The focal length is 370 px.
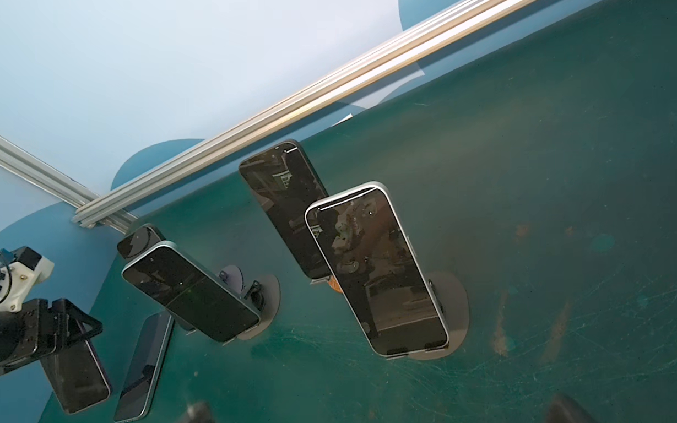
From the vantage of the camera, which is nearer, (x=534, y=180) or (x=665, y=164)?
(x=665, y=164)

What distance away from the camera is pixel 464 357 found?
0.33 m

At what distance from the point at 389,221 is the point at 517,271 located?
154mm

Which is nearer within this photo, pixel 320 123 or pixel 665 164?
pixel 665 164

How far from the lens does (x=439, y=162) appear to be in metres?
0.46

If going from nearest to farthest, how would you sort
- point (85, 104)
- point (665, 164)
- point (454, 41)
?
point (665, 164), point (454, 41), point (85, 104)

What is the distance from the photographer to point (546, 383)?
0.28 m

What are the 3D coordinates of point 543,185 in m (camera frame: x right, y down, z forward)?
(0.212, -0.025, 0.363)

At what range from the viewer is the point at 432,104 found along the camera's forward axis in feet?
1.73

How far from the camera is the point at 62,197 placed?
2.777 feet

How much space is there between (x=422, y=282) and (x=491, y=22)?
338 mm

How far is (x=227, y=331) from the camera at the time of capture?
46.9cm

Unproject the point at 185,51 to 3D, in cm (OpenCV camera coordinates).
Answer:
(-23.0, -23.1, 59.3)

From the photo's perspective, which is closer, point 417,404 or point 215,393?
point 417,404

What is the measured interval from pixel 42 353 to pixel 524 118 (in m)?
0.65

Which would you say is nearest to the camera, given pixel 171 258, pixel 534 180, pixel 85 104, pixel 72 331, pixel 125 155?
pixel 534 180

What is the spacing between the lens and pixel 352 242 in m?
0.29

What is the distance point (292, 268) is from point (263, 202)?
0.16 metres

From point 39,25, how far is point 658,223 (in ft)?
2.68

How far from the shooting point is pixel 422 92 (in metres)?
0.56

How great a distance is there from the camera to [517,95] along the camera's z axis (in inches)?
17.51

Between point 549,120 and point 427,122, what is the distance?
162mm

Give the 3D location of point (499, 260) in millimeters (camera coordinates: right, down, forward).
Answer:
(160, 45, 352)
